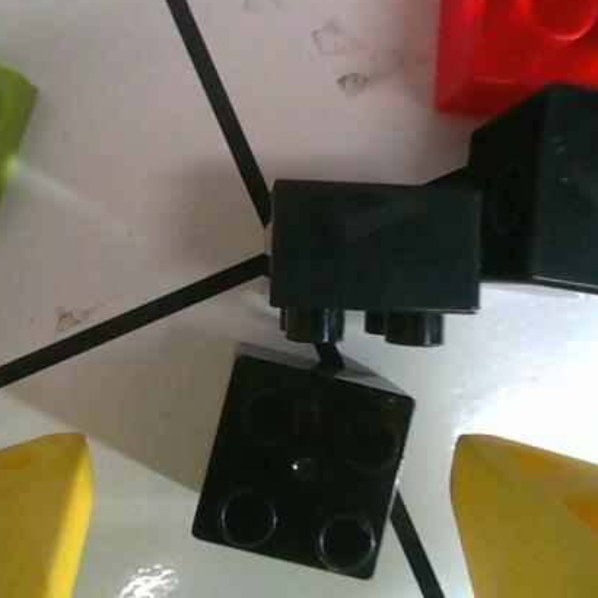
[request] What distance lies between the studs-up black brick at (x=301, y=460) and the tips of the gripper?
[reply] 5 millimetres.
